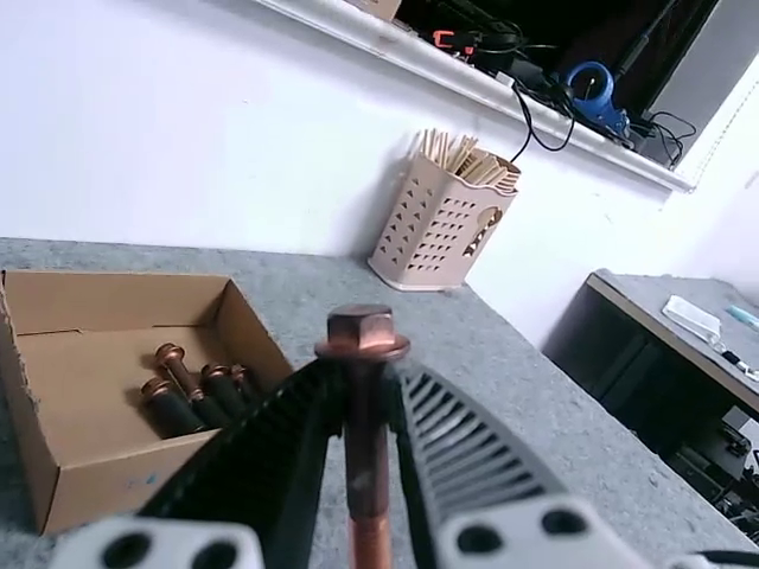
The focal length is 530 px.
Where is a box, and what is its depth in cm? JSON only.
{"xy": [83, 334], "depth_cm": 37.9}
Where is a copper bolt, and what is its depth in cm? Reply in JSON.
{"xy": [362, 338], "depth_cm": 12.1}
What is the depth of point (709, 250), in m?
1.517
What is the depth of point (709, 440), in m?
1.260
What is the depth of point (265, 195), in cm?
56.3
